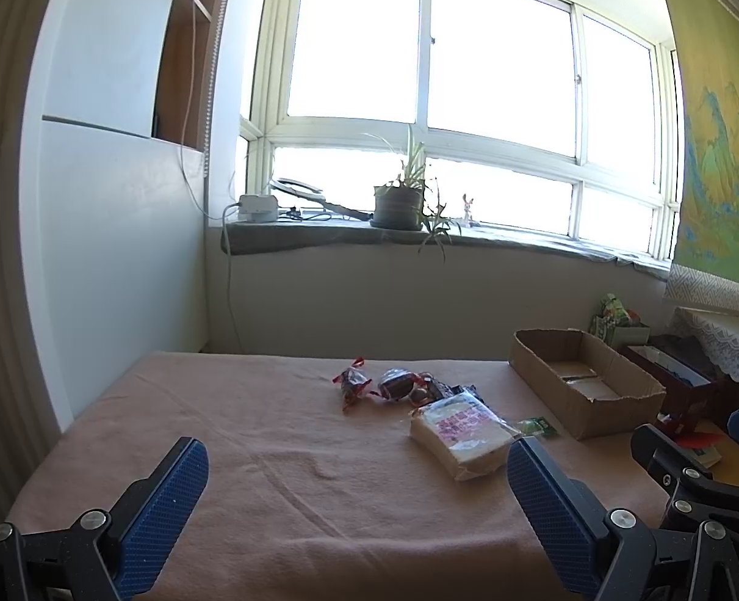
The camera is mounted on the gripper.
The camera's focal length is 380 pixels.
Which would the camera see as farther away: the surface at <304, 581> or the surface at <298, 470>?
Answer: the surface at <298, 470>
Camera distance of the surface at <663, 248>? Measure in millimetres. Roughly is fine. Spell it out.
Answer: one thousand eight hundred twenty-six millimetres
Check: the surface at <301, 518> nearer than 400 millimetres to camera? Reply YES or NO.
Answer: YES
